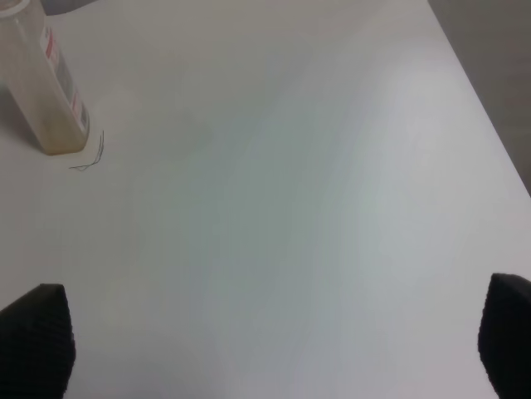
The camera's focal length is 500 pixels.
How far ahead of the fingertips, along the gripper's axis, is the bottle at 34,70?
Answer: ~0.310 metres
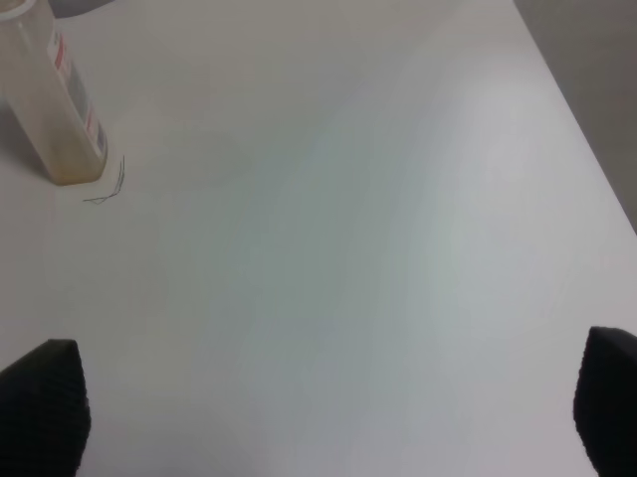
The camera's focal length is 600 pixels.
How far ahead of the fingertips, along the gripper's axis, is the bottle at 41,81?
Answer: ~0.310 metres
